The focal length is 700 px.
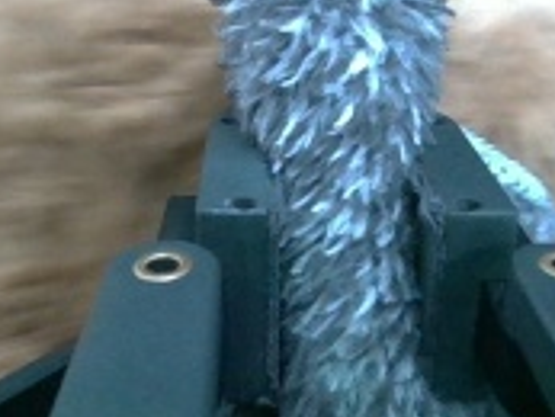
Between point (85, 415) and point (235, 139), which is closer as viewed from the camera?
point (85, 415)

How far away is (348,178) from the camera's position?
0.294 feet

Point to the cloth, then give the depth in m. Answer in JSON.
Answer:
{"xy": [332, 78], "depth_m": 0.092}

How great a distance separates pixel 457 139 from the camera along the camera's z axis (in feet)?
0.329

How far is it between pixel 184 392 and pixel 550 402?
33 mm

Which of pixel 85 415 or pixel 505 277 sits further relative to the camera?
pixel 505 277

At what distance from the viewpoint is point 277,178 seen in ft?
0.296

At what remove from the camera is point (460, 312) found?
82mm

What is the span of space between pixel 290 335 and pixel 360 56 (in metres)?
0.038

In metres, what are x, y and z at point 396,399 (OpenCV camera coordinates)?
(0.014, 0.022, 0.083)

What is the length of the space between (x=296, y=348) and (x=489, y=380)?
0.075ft

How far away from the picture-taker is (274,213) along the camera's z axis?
0.272 ft

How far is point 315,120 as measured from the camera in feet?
0.299

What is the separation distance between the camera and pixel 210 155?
95mm

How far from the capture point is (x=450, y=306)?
0.082m

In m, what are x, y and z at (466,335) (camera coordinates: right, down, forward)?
(0.022, 0.015, 0.083)

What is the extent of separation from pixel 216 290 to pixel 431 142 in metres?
0.041
